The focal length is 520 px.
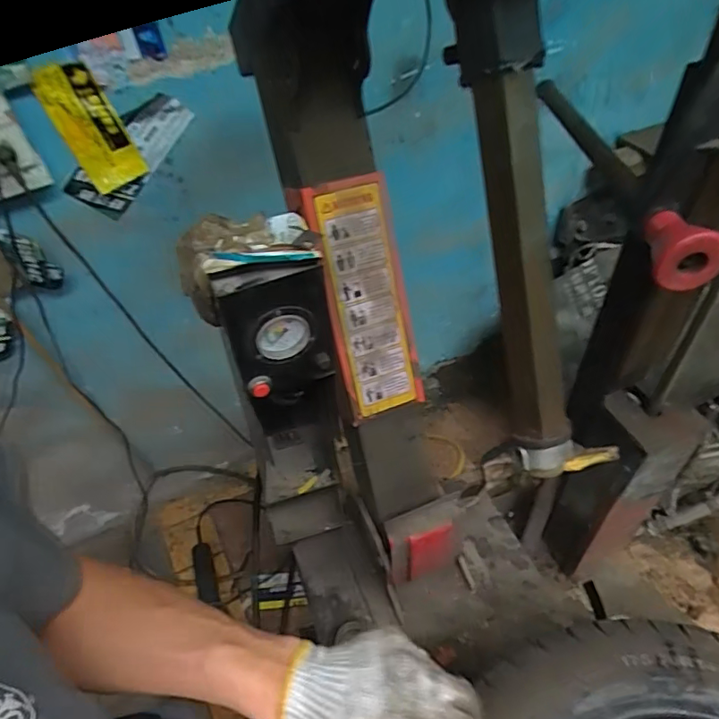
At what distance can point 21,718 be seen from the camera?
0.844ft

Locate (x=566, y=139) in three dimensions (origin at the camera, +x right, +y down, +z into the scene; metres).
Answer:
(0.453, -0.480, 1.146)

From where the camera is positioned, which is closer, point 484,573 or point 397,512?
point 397,512

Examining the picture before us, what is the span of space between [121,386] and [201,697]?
0.927m

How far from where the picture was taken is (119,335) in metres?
1.052

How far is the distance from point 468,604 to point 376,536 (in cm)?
21.5

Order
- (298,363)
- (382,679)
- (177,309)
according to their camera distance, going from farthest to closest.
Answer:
(177,309) → (298,363) → (382,679)

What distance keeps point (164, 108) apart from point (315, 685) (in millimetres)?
789

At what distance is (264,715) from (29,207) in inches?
31.25

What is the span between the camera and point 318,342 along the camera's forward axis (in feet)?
2.018

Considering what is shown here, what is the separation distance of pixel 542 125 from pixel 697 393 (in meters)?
0.711

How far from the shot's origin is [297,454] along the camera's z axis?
0.881 meters

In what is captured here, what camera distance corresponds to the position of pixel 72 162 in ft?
2.782

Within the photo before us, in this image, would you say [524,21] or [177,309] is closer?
[524,21]

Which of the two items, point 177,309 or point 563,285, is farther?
point 563,285

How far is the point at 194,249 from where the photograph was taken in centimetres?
55.1

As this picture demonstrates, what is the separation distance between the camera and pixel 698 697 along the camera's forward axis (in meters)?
0.526

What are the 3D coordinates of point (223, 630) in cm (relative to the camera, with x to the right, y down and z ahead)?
(-10.4, 20.8, 40.2)

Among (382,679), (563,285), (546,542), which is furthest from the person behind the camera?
(563,285)

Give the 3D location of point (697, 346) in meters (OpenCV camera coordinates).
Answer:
(0.719, -0.028, 1.113)

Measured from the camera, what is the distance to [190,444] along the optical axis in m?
1.471

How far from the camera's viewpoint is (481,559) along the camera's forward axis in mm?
986

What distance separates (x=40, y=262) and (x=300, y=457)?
55.9cm
